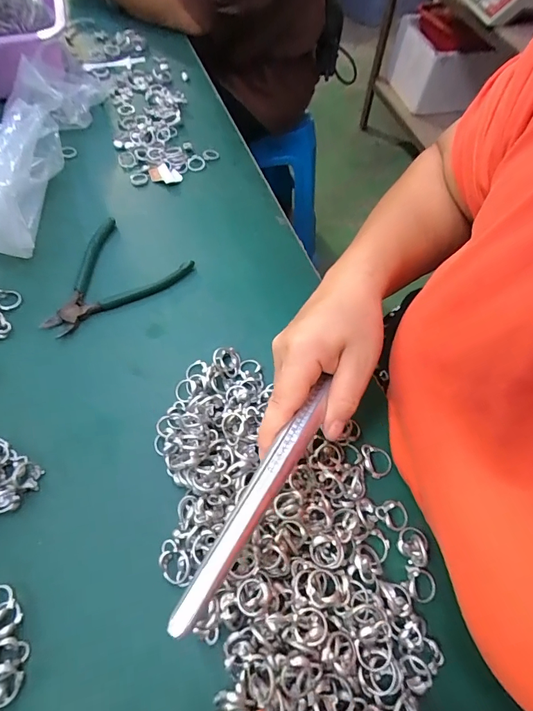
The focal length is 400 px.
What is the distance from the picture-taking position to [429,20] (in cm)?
118.7

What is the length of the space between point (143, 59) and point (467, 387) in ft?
2.192

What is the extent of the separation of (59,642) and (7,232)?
35.5 centimetres

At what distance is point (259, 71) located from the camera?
76.3 cm

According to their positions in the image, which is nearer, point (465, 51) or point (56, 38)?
point (56, 38)

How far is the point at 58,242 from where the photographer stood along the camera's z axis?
440 mm

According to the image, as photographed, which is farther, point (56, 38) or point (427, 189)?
point (56, 38)

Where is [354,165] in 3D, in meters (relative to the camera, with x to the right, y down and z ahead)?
(0.339, -0.729, 1.533)

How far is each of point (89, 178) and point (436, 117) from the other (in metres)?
1.198

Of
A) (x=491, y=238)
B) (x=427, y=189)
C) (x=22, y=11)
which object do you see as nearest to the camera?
(x=491, y=238)

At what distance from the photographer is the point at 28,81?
49.6 cm

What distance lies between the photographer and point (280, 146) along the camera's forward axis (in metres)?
0.937

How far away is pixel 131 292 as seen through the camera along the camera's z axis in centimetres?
39.9

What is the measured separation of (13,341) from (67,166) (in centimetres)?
26.5

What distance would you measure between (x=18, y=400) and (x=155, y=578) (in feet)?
0.615

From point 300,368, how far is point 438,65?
133.6 cm

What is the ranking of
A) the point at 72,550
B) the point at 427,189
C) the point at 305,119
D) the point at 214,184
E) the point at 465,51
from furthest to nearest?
the point at 465,51 > the point at 305,119 > the point at 214,184 > the point at 427,189 > the point at 72,550

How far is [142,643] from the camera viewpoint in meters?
0.264

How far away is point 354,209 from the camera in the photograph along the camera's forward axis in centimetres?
161.8

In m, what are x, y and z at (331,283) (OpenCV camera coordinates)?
(0.048, -0.052, 0.291)

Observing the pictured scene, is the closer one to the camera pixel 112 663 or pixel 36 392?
pixel 112 663

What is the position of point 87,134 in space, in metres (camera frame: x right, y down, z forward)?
(-0.240, -0.296, 0.534)

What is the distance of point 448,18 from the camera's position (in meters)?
1.155
